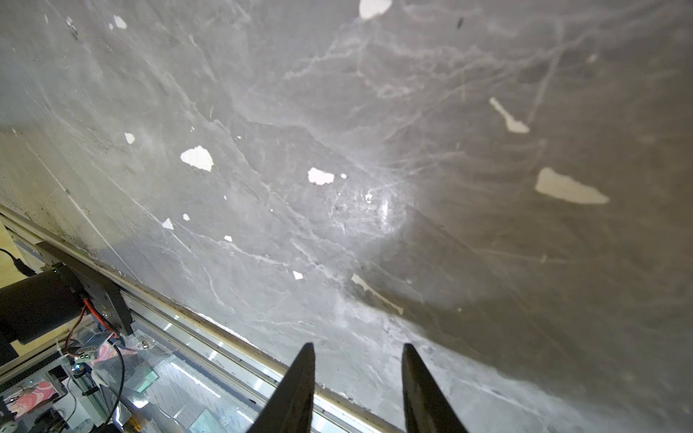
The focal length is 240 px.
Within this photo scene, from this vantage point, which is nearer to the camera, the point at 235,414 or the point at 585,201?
the point at 585,201

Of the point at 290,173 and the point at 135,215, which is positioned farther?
the point at 135,215

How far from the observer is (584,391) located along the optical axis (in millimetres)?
86

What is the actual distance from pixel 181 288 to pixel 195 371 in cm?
9.9

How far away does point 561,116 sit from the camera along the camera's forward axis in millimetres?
63

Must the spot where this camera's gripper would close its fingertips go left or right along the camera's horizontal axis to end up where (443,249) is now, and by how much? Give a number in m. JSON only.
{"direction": "right", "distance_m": 0.033}

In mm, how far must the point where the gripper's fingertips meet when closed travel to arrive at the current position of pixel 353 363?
49

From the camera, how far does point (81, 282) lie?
0.939ft

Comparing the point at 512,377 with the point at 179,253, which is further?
the point at 179,253

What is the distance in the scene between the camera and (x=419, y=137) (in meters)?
0.08

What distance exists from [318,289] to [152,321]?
9.44 inches

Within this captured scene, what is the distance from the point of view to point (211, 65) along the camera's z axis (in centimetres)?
10.7

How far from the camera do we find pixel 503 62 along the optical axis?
2.55 inches

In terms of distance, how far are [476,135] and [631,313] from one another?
0.07 meters

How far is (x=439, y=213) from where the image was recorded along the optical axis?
8.6 centimetres

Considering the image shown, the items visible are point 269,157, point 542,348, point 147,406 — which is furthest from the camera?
point 147,406

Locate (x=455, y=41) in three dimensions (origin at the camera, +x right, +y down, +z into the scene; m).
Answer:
(0.028, -0.046, 0.067)

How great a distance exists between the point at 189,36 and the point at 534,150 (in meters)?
0.14

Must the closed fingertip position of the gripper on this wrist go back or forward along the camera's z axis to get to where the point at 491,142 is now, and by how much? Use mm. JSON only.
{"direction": "back", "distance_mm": 23}

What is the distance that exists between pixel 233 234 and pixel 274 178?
5.1 cm

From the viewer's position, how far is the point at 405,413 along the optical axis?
0.289ft

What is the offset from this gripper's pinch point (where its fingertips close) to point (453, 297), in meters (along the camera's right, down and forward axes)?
(0.039, -0.021, 0.000)

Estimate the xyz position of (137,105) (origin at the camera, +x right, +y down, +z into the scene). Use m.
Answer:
(-0.123, -0.060, 0.139)

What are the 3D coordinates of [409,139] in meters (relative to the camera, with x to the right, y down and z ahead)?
(0.019, -0.025, 0.082)

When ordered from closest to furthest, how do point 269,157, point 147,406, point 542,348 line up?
1. point 542,348
2. point 269,157
3. point 147,406

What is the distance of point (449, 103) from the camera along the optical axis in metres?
0.07

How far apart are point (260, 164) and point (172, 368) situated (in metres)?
0.29
